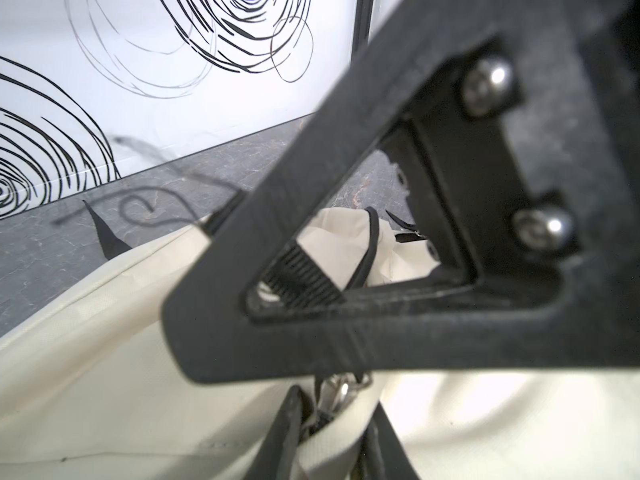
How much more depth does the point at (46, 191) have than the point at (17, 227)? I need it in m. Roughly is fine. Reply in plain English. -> About 0.06 meters further away.
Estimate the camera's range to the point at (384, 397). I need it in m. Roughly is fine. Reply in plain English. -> Roughly 0.14 meters.
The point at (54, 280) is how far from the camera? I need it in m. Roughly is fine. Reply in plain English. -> It's about 0.31 meters away.
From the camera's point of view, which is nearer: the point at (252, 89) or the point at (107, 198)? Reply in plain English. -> The point at (107, 198) is the nearer one.
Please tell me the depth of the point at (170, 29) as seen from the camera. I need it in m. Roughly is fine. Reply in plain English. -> The depth is 0.45 meters.
